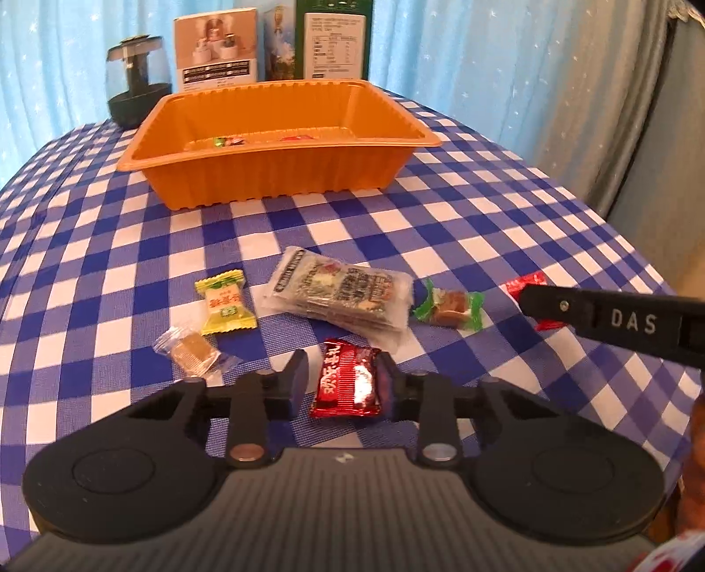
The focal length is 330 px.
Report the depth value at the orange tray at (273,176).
0.266 metres
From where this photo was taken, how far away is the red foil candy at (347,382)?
0.142 metres
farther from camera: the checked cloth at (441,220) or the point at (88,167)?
The point at (88,167)
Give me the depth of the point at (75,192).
0.288 metres
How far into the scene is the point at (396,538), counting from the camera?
0.039 metres
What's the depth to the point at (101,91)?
0.603 metres
